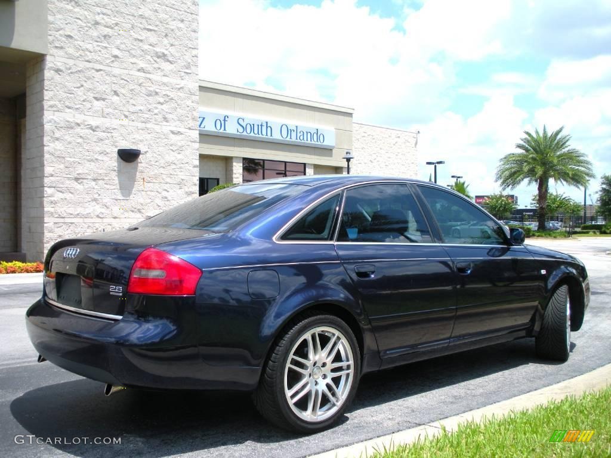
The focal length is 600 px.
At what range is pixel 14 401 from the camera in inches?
169

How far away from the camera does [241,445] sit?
3535mm

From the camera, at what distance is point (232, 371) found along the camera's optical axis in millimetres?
3416

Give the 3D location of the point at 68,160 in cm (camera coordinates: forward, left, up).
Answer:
(1487, 589, 170)

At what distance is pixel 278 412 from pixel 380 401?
3.91 ft

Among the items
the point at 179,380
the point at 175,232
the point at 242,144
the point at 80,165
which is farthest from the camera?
the point at 242,144

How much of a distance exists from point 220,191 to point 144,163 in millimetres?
12093

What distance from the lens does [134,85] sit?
16156mm

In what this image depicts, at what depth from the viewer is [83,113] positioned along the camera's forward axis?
49.6 ft

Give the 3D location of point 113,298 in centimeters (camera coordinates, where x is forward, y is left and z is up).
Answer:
(342, 110, -40)

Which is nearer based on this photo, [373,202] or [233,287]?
[233,287]

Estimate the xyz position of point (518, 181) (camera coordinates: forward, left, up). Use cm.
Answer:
(4156, -1484, 330)

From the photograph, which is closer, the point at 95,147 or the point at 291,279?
the point at 291,279

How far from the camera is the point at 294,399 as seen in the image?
362 centimetres

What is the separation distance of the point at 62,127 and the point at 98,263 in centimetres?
1248

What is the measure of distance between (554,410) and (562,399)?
357mm

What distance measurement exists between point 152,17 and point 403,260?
14.5m

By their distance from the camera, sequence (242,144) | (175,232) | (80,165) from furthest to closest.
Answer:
(242,144) → (80,165) → (175,232)

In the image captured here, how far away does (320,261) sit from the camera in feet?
12.6

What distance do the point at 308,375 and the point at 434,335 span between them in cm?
124

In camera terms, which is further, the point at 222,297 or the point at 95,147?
the point at 95,147

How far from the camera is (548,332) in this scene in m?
5.57

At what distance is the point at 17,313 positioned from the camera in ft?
27.2
